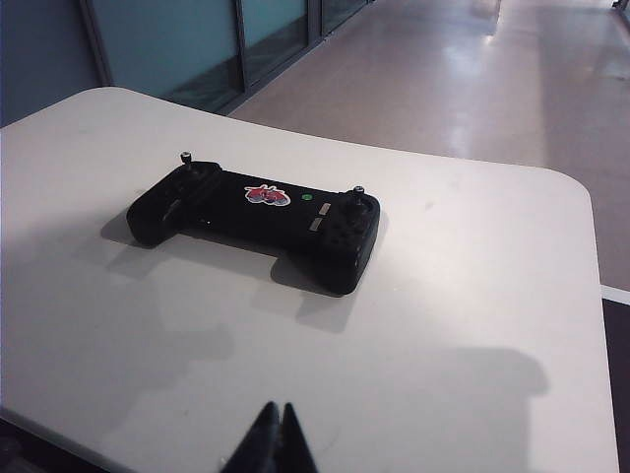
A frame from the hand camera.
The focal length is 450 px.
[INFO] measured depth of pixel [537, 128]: 2.3 meters.
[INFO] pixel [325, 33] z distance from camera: 3.6 meters.
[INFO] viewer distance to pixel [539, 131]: 2.3 meters.
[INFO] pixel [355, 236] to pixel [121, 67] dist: 1.6 meters.
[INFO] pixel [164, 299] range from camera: 0.4 meters.
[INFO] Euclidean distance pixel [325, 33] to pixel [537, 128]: 2.0 meters.
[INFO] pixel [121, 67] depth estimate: 1.6 meters.
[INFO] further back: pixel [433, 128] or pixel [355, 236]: Pixel [433, 128].
